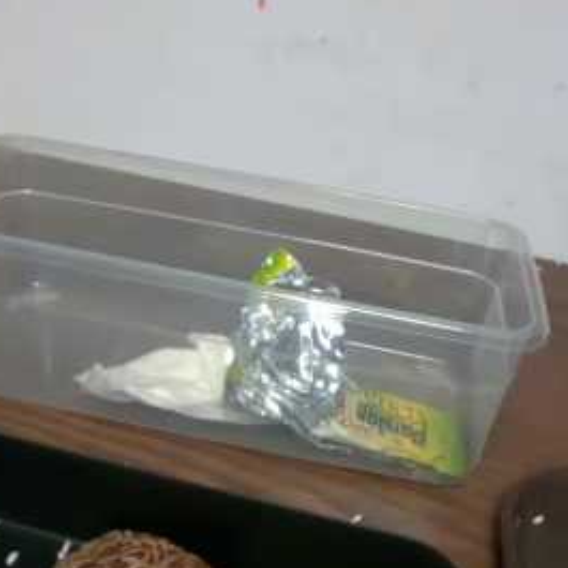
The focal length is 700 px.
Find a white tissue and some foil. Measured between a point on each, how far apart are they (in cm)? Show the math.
White tissue: at (172, 380), depth ≈ 34.3 cm
Foil: at (286, 380), depth ≈ 33.1 cm
Gap across the image ≈ 5.6 cm
Depth gap = 34.3 - 33.1 = 1.2 cm
Straight-line distance = √(gap across the image² + depth gap²) = √(5.6² + 1.2²) = 5.7 cm
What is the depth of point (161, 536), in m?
0.286
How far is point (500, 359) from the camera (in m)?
0.300
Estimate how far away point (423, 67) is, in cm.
54.8
